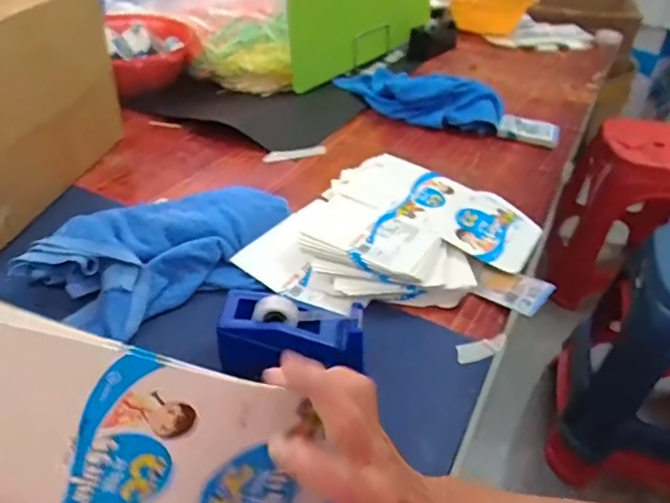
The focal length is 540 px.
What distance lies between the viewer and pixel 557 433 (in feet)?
3.656

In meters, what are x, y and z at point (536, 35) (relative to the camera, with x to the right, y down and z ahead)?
(0.708, -0.761, 1.903)

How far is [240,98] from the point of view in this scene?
1.211 meters

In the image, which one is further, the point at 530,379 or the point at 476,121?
the point at 530,379

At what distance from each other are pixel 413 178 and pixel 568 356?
0.674 m

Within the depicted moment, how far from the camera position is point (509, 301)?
0.663 meters

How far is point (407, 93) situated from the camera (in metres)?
1.067

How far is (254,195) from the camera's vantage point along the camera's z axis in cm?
75.4

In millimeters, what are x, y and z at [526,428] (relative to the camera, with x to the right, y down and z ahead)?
(440, 405, 1241)

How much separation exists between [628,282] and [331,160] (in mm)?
628

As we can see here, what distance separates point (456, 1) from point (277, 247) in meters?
1.543

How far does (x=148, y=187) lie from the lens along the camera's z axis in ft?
2.826

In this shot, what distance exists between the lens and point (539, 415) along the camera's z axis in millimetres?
1251

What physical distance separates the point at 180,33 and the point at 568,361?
114.7 cm

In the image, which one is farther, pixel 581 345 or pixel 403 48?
pixel 403 48

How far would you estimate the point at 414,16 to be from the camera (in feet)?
4.936

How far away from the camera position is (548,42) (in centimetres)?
177.0

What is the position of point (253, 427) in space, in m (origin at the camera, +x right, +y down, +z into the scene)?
(-0.046, 0.100, 0.307)

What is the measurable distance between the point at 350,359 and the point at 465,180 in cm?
58.5

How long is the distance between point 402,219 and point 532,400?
0.766 meters

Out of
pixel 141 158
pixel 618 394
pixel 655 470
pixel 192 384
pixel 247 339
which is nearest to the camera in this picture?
pixel 192 384

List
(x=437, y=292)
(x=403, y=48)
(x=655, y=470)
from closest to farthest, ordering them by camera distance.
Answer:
(x=437, y=292) → (x=655, y=470) → (x=403, y=48)

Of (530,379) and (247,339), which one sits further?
(530,379)
